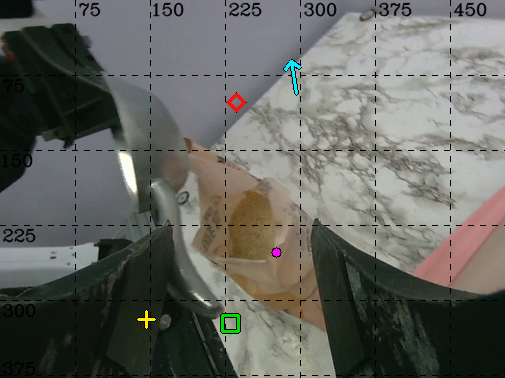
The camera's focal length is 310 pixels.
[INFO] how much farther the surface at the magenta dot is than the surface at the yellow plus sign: 7.8 inches
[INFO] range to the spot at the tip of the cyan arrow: 33.3 inches
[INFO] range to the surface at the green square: 19.5 inches
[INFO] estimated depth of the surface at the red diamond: 32.7 inches
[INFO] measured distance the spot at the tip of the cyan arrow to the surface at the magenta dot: 27.0 inches
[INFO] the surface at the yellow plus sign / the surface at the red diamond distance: 30.5 inches
